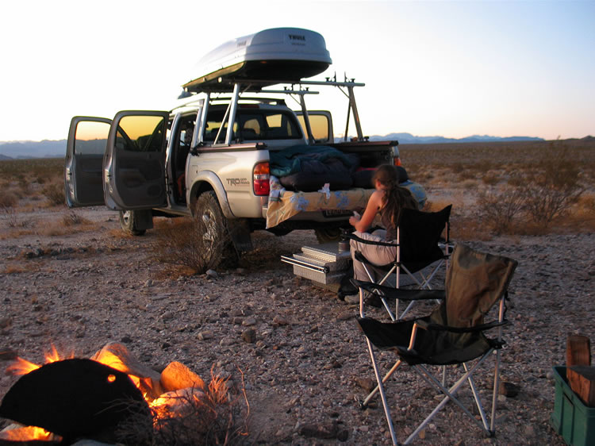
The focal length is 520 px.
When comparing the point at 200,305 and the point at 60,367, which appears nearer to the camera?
the point at 60,367

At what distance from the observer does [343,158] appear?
19.0 ft

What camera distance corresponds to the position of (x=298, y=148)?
614 cm

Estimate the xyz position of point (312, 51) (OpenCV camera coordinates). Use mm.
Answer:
(179, -1980, 5996)

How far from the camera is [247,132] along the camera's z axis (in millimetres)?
6809

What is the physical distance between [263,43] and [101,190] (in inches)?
156

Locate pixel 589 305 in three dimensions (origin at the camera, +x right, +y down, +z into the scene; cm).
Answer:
(260, 74, 462)

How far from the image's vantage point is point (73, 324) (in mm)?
4438

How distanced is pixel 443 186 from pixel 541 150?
42.2 metres

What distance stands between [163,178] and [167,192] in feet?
0.71

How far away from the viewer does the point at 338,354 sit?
3.73 m

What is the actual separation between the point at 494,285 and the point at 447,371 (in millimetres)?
920

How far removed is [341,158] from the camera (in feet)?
19.0

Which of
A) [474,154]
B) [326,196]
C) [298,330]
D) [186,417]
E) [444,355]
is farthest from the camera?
[474,154]

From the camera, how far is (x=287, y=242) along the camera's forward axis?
7.96 metres

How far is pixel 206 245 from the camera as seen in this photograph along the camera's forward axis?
603 centimetres

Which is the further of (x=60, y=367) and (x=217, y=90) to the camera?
(x=217, y=90)

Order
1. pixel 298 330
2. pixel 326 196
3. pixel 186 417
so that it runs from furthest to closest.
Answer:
1. pixel 326 196
2. pixel 298 330
3. pixel 186 417

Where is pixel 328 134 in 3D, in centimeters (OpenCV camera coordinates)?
(51, -143, 834)

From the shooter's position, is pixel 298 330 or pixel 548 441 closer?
pixel 548 441

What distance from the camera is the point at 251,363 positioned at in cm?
360

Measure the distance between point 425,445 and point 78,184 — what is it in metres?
6.93

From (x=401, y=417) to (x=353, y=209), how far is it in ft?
9.35
